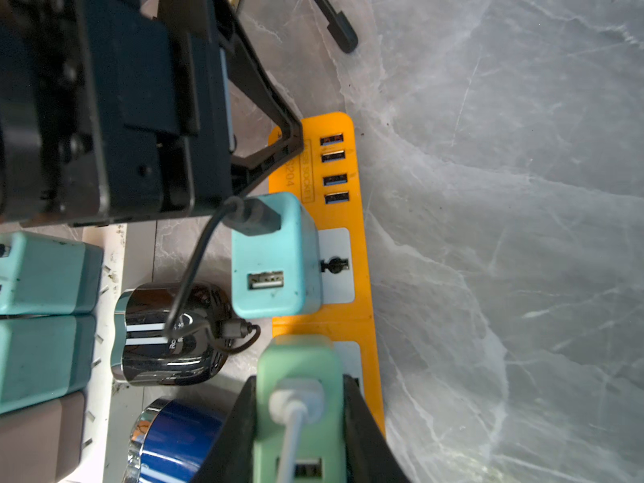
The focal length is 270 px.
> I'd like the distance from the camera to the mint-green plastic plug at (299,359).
around 3.2 in
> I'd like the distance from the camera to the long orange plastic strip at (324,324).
around 5.1 in
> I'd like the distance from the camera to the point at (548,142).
around 6.1 in
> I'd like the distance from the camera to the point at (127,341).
around 5.8 in
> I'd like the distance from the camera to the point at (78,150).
around 2.5 in
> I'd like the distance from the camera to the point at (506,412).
around 5.4 in
